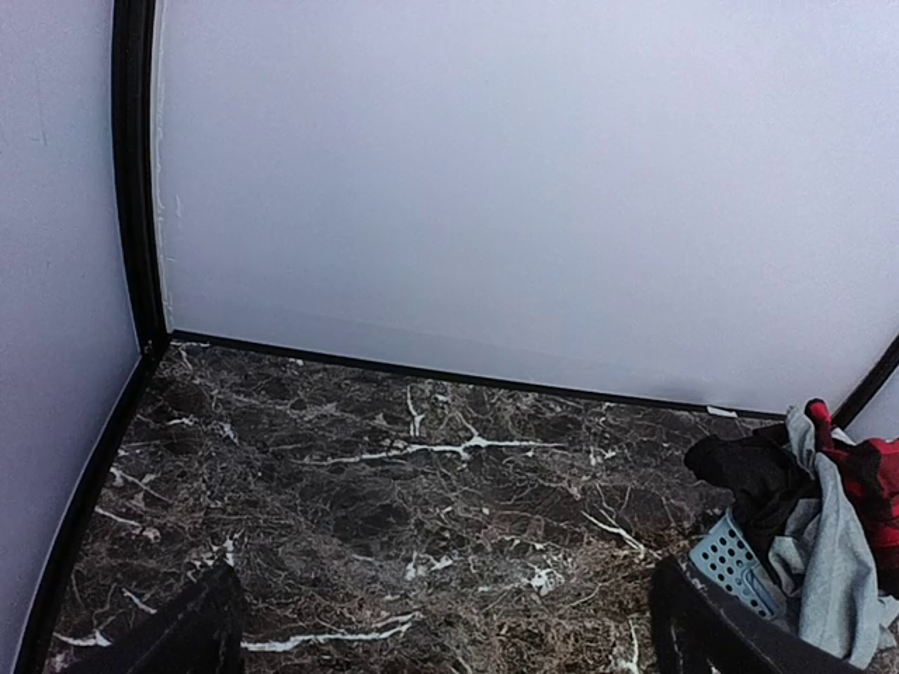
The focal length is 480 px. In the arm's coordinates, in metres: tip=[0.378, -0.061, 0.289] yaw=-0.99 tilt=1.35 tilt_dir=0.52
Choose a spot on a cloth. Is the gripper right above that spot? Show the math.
Cloth: pixel (822, 560)
Where the gripper would land: below the picture
Gap right in the picture ~ 0.349 m
Gap up in the picture ~ 0.069 m
Picture right, in the arm's axes = (cos(yaw), sin(yaw)) = (cos(-0.99), sin(-0.99)) = (0.549, -0.836)
Picture up, in the arm's axes = (-sin(yaw), cos(yaw)) = (0.836, 0.549)
Move = gap right * picture right + gap up * picture up = 0.349 * (0.549, -0.836) + 0.069 * (0.836, 0.549) = (0.249, -0.254) m
Goal = tip + move = (0.378, -0.061) + (0.249, -0.254) = (0.627, -0.315) m
Length of the move = sqrt(0.249**2 + (-0.254)**2) = 0.356 m
Lined up (within 0.02 m)? 0.356 >= 0.02, so no
